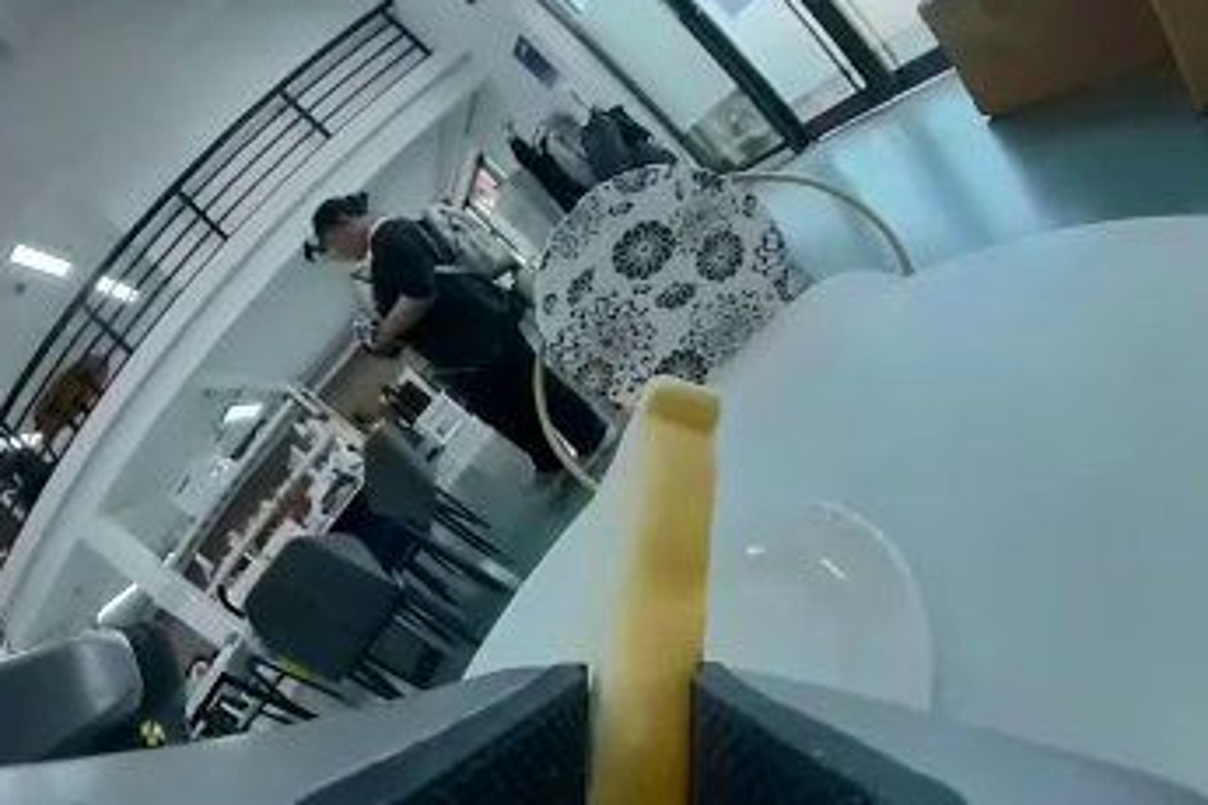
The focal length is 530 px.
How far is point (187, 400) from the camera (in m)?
3.770
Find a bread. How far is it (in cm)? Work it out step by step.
Position in the image: (649, 607)
Edges: (611, 632), (705, 635)
Apparent size = sqrt((705 - 611)**2 + (635 - 632)**2) = 94 px
Physical size ~ 2.0 cm
Depth = focal length * physical size / apparent size = 530 * 2.0 / 94 = 11.3 cm
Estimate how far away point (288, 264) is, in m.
3.883
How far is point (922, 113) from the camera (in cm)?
229.0
